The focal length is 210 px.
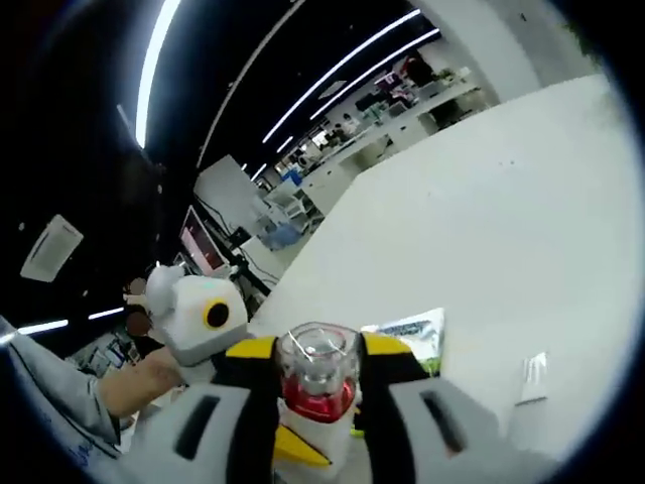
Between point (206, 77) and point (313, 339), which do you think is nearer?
point (313, 339)

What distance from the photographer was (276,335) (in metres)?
0.430

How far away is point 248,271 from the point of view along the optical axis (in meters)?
0.802

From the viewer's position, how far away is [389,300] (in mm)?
297

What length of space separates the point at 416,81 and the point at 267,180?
14.222ft

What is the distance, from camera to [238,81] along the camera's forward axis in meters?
2.382

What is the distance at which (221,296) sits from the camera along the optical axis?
150 millimetres

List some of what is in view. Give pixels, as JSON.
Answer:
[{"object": "clear cap", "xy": [318, 353]}]

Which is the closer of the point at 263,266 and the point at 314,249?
the point at 314,249

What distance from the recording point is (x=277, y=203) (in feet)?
12.254

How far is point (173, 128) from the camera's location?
8.434 feet

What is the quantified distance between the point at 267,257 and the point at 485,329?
231.7 centimetres

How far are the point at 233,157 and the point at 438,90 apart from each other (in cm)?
493.8

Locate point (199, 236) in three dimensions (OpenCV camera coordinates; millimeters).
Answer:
(-414, -16, 639)

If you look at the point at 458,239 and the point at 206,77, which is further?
the point at 206,77

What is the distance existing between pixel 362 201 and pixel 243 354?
0.710 meters

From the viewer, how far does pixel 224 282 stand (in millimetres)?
162

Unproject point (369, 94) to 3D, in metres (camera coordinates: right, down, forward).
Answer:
(1.187, -3.584, 4.175)
